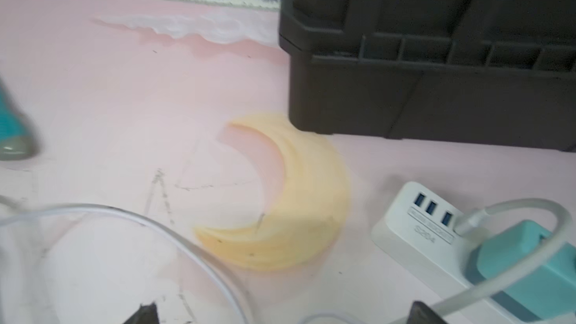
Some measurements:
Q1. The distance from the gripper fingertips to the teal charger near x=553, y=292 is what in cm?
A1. roughly 14.9 cm

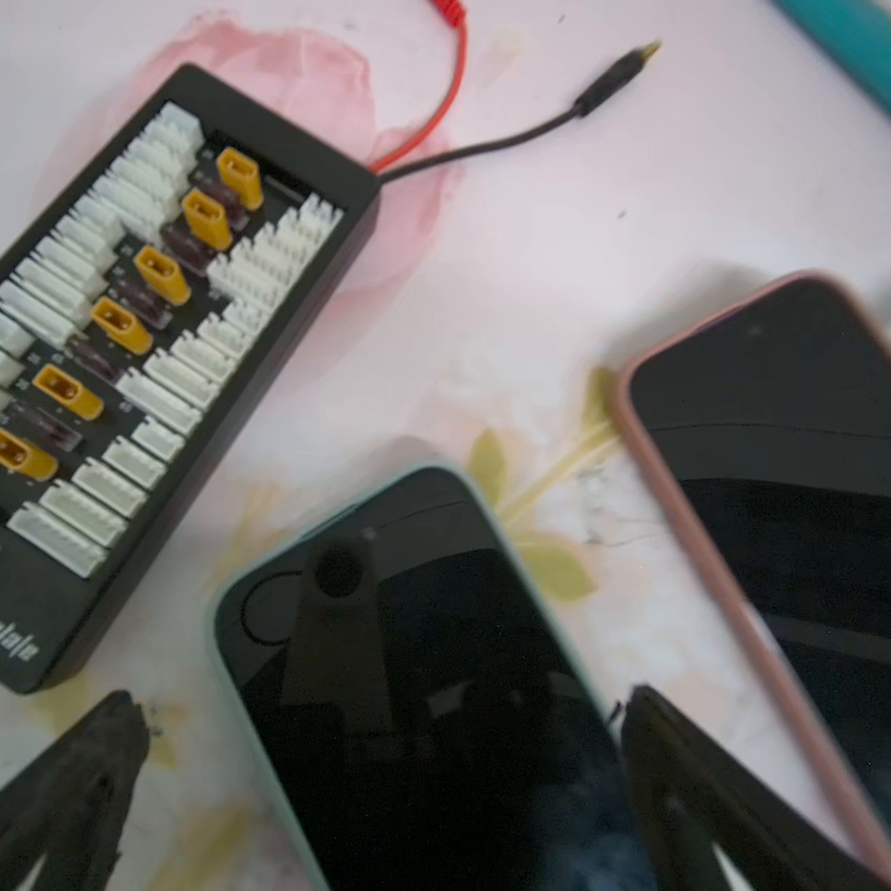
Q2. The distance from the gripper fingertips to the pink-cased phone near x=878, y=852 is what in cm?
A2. roughly 13.2 cm

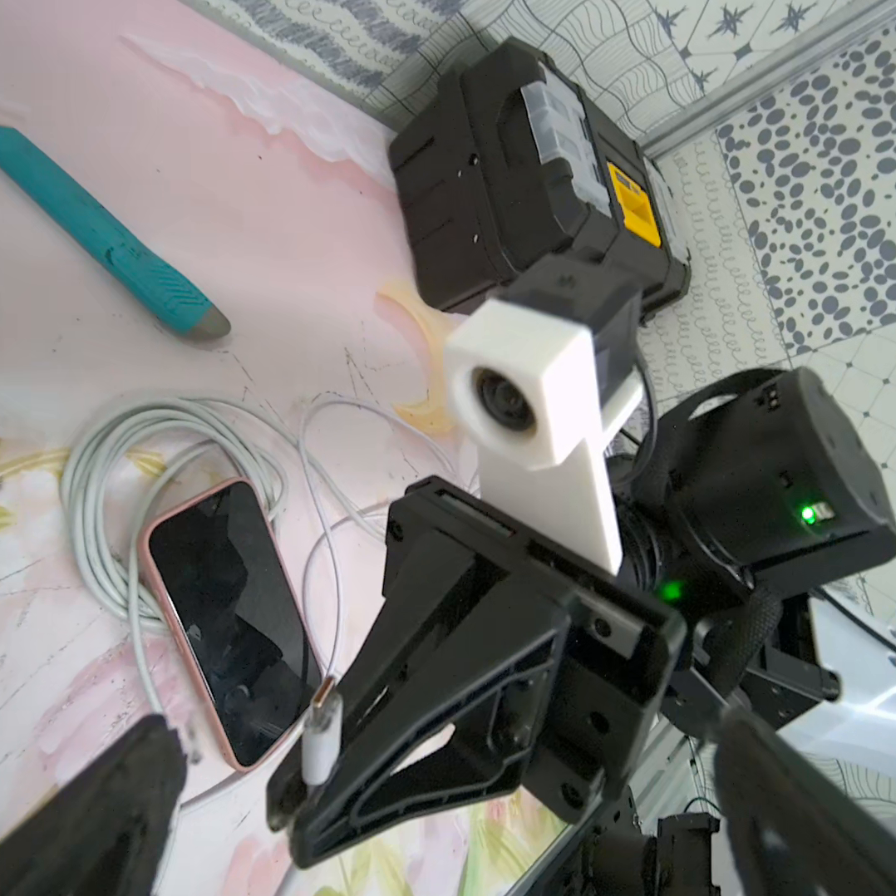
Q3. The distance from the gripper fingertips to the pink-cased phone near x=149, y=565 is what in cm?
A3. roughly 25.3 cm

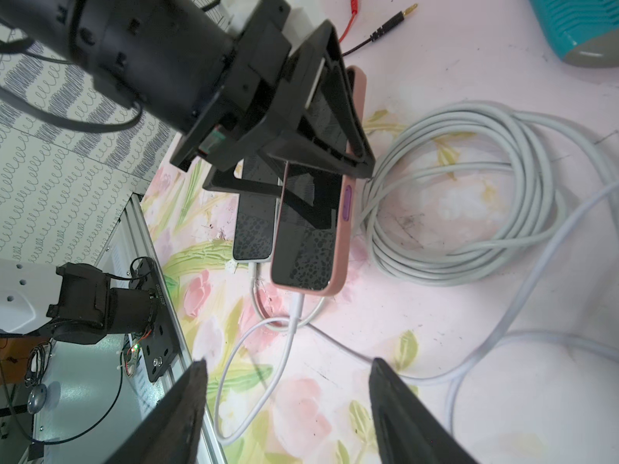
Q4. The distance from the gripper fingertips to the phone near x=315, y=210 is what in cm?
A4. roughly 10.7 cm

